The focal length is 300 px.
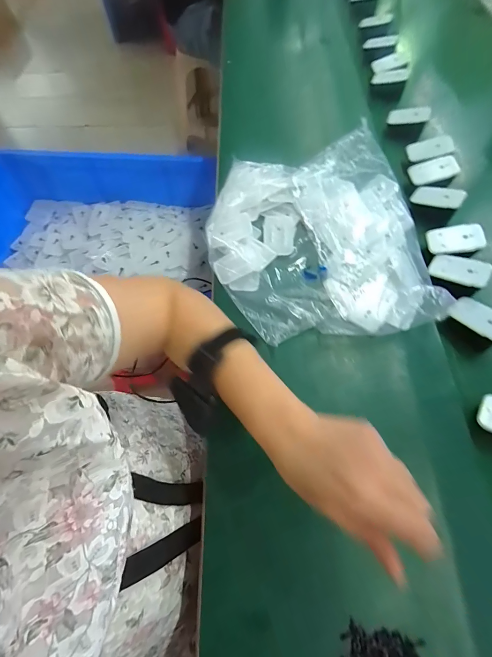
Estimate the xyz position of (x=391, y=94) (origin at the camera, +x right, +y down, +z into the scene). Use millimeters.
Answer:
(287, -462, 600)

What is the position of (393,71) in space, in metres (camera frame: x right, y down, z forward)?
(0.282, -0.490, 0.579)

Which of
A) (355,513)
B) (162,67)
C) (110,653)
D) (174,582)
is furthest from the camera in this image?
(162,67)

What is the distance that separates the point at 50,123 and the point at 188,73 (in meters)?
0.851

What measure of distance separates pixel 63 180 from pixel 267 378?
0.788m

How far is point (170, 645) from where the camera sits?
35.9 cm

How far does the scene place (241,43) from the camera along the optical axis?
3.408ft

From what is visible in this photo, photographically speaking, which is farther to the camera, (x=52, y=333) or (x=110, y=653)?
(x=110, y=653)

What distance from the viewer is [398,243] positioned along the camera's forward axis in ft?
1.418

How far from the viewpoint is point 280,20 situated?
97.8 cm

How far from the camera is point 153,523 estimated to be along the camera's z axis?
31.9 cm

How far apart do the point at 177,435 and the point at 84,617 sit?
237 millimetres

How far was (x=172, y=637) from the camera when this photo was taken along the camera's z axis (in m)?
0.351

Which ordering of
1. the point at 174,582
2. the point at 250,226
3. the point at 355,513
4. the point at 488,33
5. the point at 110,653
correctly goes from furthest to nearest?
the point at 488,33, the point at 250,226, the point at 174,582, the point at 110,653, the point at 355,513

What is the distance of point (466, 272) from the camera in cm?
39.4

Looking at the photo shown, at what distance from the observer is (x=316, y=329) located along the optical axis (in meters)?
0.394

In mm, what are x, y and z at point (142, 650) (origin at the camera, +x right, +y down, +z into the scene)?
(-105, 327, 308)

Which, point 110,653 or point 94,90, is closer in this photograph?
point 110,653

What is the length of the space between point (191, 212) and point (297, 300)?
20.72 inches

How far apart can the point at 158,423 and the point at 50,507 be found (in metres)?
0.239

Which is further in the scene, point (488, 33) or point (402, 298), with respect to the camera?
point (488, 33)

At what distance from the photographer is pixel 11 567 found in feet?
0.554

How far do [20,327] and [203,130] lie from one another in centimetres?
164.9
